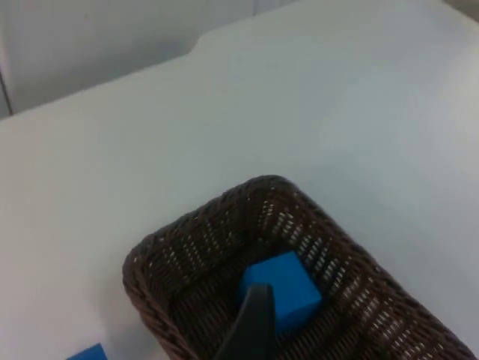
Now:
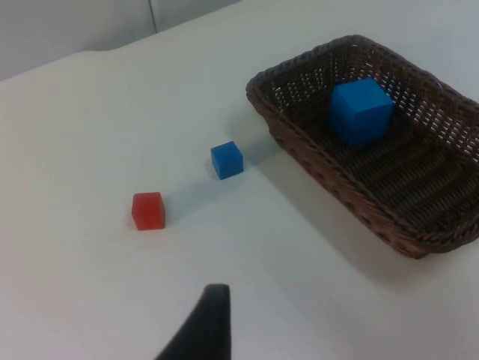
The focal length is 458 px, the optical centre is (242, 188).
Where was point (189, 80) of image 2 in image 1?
[49, 203]
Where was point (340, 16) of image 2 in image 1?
[253, 111]
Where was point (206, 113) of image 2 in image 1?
[69, 266]
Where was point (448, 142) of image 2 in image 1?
[382, 338]
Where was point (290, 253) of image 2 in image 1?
out of view
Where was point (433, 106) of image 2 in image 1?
[367, 292]
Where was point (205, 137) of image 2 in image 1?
[63, 312]
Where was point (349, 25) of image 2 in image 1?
[263, 127]
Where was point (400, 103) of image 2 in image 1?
[325, 273]
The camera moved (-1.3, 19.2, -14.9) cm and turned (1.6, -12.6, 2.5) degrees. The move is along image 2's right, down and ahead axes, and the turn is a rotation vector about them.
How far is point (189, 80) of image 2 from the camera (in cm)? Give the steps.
Same point in image 1: (49, 203)
Lens distortion: small
Without the rotation = (49, 203) rotated by (-1.6, 12.6, -2.5) degrees = (160, 220)
Parallax in y = 220 - 80 = 140 px
Pixels from centre = 220 - 188 = 32 px
Depth = (focal length * move down - pixels from centre * move ahead) / parallax = (458 * 19.2 - 32 * (-14.9)) / 140 = (8793.6 - (-476.8)) / 140 = 9270.4 / 140 = 66.2 cm
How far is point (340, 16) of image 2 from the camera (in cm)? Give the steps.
Same point in image 1: (253, 111)
Lens distortion: small
Without the rotation = (253, 111) rotated by (-1.6, 12.6, -2.5) degrees = (352, 119)
Parallax in y = 119 - 16 = 103 px
Pixels from centre = 119 - 188 = -69 px
Depth = (focal length * move down - pixels from centre * move ahead) / parallax = (458 * 19.2 - (-69) * (-14.9)) / 103 = (8793.6 - 1028.1) / 103 = 7765.5 / 103 = 75.4 cm
